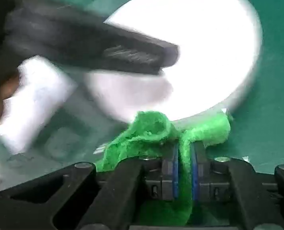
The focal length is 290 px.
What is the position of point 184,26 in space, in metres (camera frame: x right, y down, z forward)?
(0.030, -0.063, 0.204)

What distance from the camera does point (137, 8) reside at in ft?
0.684

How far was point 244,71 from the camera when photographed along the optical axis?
15.4 cm

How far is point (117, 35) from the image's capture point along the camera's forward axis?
0.416ft

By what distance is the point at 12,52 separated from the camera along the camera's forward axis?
0.431ft

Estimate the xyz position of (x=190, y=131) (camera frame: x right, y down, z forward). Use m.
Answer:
(0.025, 0.008, 0.151)

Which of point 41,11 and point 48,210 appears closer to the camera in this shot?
point 48,210

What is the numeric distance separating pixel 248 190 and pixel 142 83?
0.134 m

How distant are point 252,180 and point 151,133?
5.9cm

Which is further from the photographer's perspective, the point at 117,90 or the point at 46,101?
the point at 46,101

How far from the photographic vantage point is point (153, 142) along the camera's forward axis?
130 mm

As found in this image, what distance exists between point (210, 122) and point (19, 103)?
0.732 feet

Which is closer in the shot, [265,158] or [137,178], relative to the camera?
[137,178]

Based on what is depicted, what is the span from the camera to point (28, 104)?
0.968 ft

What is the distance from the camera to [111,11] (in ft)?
1.014

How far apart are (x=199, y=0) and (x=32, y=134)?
7.63 inches

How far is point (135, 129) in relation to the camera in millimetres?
136
